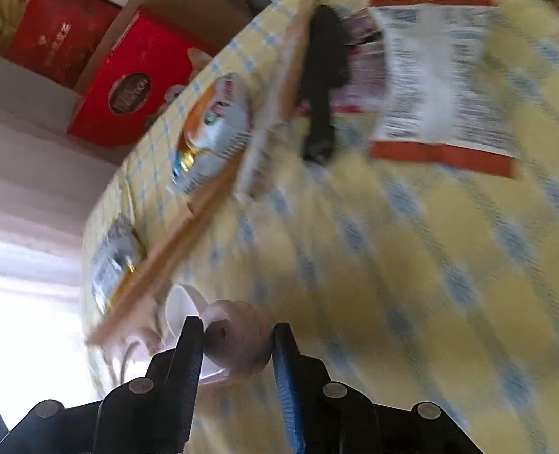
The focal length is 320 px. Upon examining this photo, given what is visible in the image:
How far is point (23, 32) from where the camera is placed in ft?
1.343

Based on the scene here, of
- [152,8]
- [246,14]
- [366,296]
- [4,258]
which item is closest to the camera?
[366,296]

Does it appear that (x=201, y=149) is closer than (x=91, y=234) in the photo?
Yes

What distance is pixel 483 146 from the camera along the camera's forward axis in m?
0.108

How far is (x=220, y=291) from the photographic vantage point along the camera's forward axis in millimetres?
196

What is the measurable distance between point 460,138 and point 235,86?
0.479ft

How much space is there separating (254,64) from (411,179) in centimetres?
17.5

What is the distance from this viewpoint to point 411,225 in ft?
0.426

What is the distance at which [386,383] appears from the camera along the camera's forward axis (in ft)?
0.376

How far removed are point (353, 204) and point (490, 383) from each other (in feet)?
0.335

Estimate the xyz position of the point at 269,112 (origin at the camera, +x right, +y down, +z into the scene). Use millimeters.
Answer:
(-4, -66, 174)

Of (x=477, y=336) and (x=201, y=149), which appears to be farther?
(x=201, y=149)

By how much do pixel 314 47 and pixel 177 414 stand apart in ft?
0.674

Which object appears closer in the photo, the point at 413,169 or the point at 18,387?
the point at 413,169

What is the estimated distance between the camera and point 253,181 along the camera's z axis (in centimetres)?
17.0

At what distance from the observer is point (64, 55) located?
49.9cm

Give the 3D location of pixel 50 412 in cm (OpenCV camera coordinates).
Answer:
(-5.6, 4.7, 5.3)

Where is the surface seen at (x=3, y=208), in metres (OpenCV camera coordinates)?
(-0.453, -0.039, 0.374)

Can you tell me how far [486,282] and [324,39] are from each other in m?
0.168

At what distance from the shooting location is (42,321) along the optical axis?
46.0 centimetres

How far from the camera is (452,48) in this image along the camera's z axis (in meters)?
0.102

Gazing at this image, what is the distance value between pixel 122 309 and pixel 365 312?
8.04 inches

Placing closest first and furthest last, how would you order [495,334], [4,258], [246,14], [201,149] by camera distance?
[495,334]
[201,149]
[4,258]
[246,14]
